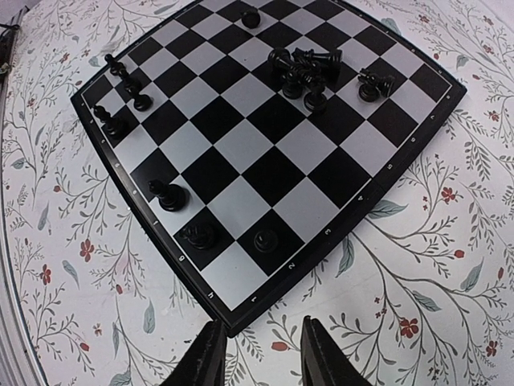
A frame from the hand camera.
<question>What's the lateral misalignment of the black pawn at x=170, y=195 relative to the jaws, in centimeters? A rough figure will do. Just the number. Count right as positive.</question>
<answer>-6</answer>
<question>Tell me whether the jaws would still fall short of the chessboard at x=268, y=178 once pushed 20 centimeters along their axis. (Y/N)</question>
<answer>N</answer>
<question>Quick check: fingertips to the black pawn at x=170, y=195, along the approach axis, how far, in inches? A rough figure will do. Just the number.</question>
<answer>4</answer>
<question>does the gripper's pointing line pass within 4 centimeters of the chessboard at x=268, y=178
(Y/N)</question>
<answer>Y</answer>
